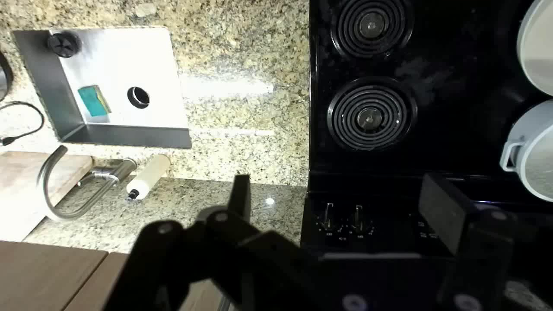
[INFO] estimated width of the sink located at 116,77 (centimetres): 44
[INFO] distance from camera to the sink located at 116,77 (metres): 0.95
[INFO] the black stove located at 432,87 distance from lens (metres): 0.76
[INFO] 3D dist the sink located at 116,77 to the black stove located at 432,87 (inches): 35
